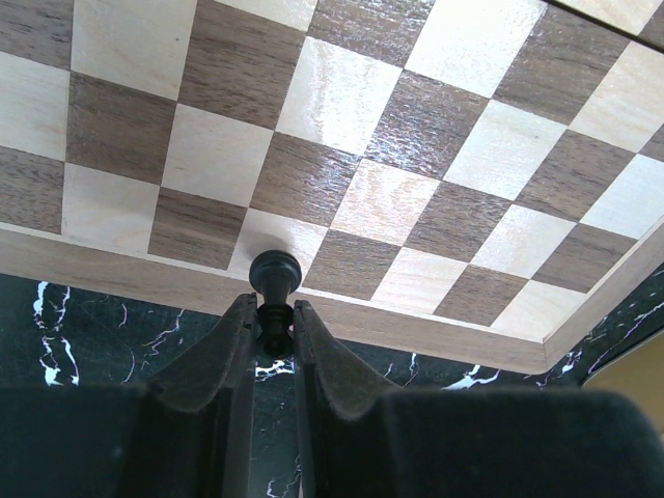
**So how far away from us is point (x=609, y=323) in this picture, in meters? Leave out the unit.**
0.264

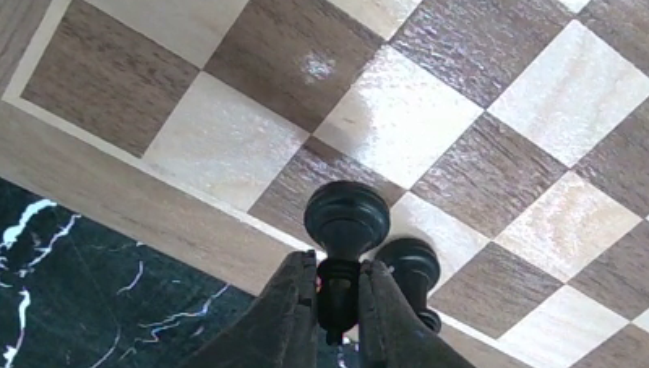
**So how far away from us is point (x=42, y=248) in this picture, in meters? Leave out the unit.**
0.223

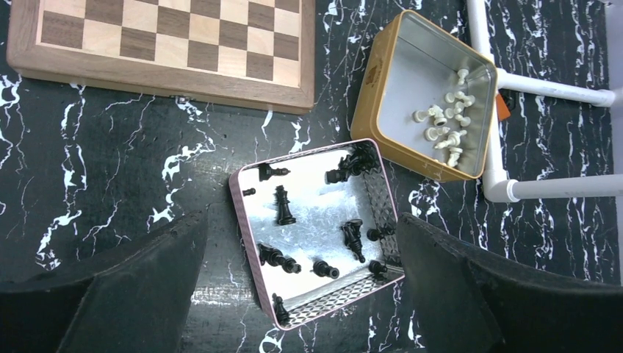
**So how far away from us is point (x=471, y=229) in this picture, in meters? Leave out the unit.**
0.490

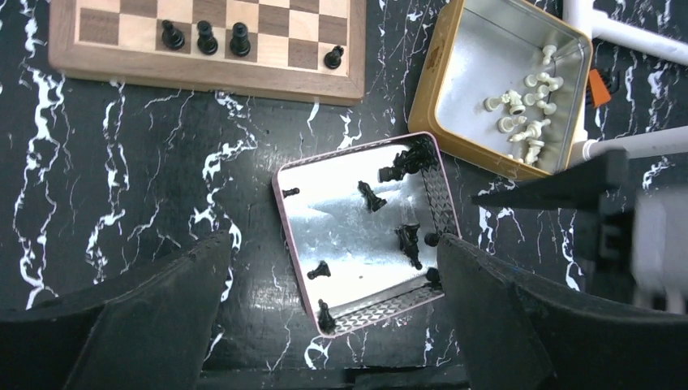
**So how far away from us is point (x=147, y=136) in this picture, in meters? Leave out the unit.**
0.340

